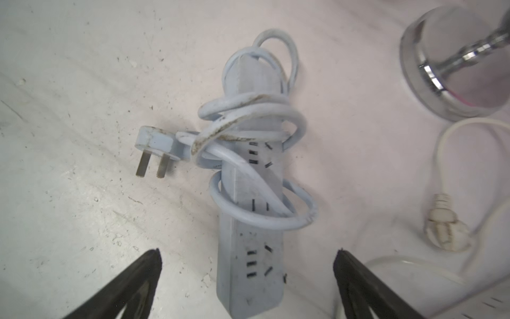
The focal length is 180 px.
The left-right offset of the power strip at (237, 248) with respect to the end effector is 0.007 metres left.
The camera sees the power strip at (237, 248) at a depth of 0.113 metres.
